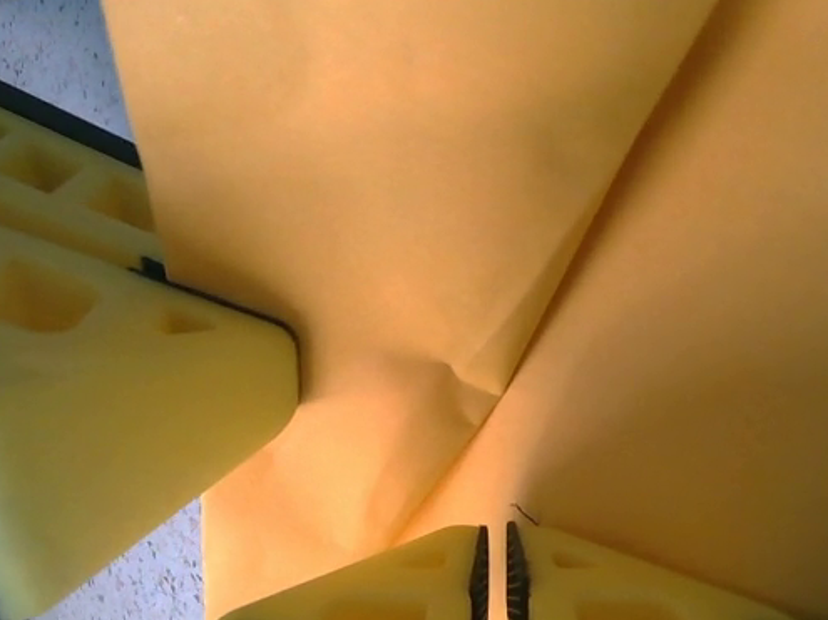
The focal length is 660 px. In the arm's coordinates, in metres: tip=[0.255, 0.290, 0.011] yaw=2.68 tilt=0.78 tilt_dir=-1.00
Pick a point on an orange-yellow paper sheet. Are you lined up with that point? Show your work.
Orange-yellow paper sheet: pixel (392, 104)
Where the gripper would land if lowered straight down: (510, 552)
Error right in the picture ≈ 0.003 m
Error up in the picture ≈ 0.059 m
Picture right, in the arm's axes = (cos(yaw), sin(yaw)) = (cos(2.68), sin(2.68)) = (-0.895, 0.445)
Picture up, in the arm's axes = (-sin(yaw), cos(yaw)) = (-0.445, -0.895)
Move = error right × picture right + error up × picture up = 0.003 × (-0.895, 0.445) + 0.059 × (-0.445, -0.895) = (-0.029, -0.051) m
Goal = tip + move = (0.255, 0.290) + (-0.029, -0.051) = (0.226, 0.239) m
Distance to move = √((-0.029)² + (-0.051)²) = 0.059 m
Lined up (within 0.02 m)? 0.059 ≥ 0.02, so no
